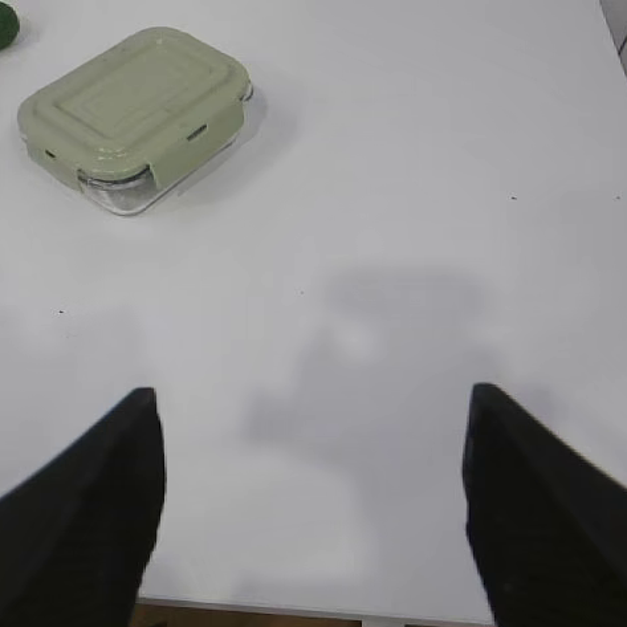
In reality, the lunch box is 5.7 inches wide.
